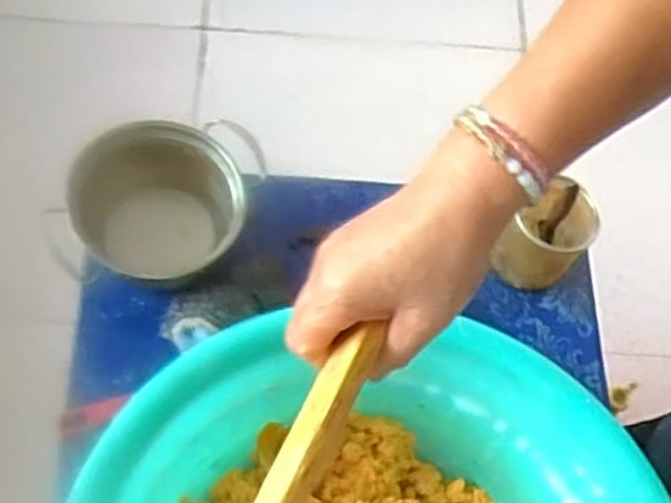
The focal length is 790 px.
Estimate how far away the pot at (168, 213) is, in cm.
72.7
